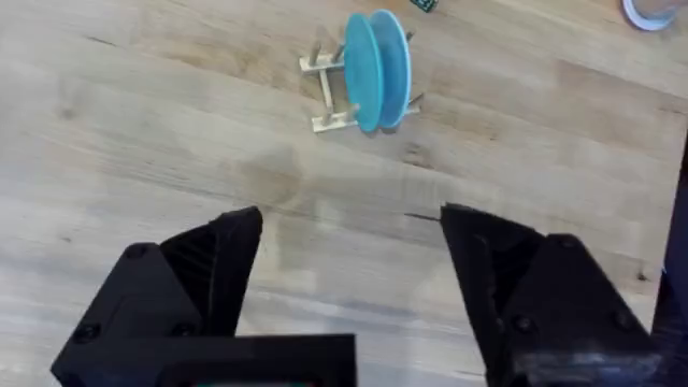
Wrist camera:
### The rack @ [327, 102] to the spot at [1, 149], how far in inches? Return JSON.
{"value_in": 13.3}

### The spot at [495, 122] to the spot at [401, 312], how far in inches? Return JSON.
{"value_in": 10.3}

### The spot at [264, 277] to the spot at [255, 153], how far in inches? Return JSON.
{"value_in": 5.5}

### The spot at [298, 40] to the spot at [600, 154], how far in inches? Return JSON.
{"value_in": 16.3}

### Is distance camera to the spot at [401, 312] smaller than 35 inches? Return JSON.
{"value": true}

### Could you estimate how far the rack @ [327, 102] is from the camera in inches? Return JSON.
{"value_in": 17.8}

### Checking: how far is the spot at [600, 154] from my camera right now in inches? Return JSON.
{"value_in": 20.3}

